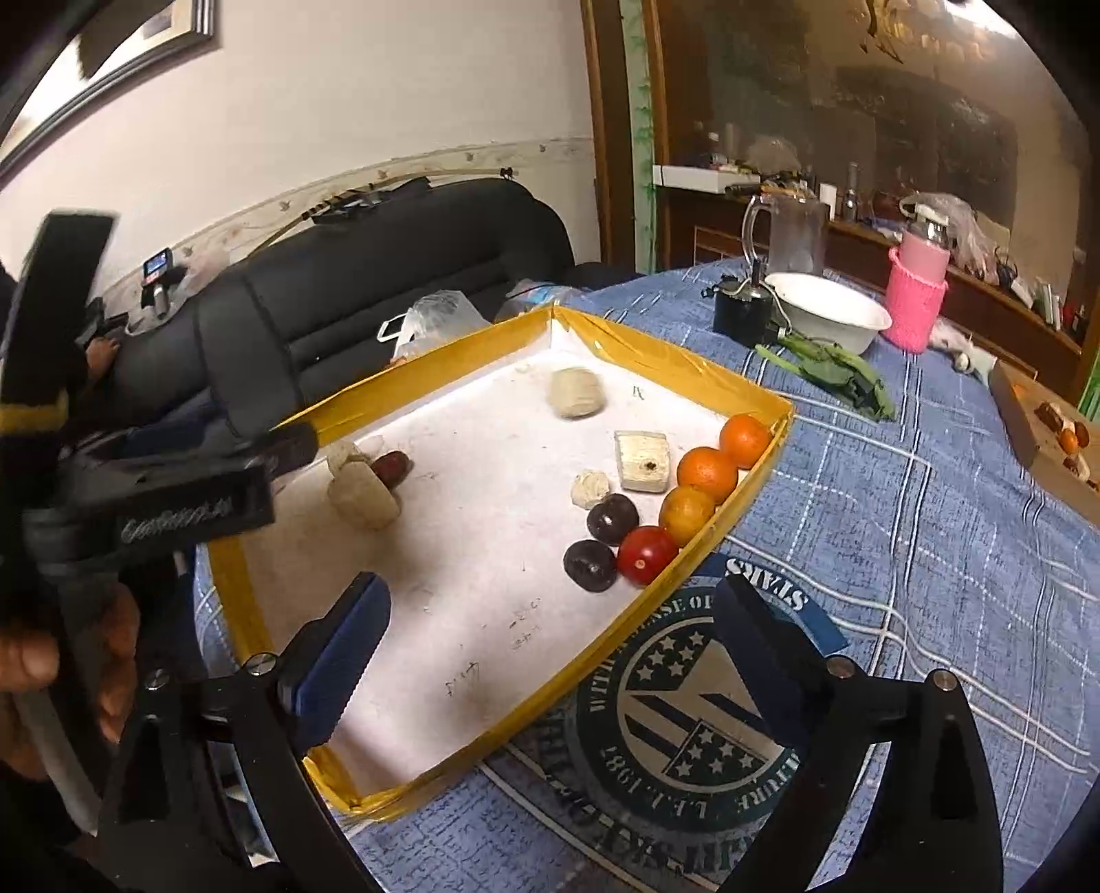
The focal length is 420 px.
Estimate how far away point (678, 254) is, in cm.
109.9
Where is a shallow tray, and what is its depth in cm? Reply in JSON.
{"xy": [728, 391], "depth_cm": 27.4}
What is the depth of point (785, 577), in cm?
19.2
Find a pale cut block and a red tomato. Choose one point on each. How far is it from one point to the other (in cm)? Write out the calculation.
Pale cut block: pixel (641, 462), depth: about 22.4 cm
Red tomato: pixel (646, 553), depth: about 18.5 cm
Difference in the image plane: about 4.1 cm
Depth difference = 22.4 - 18.5 = 3.9 cm
Distance = sqrt(difference in the image plane^2 + depth difference^2) = sqrt(4.1^2 + 3.9^2) = 5.7 cm
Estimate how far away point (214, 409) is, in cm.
71.5
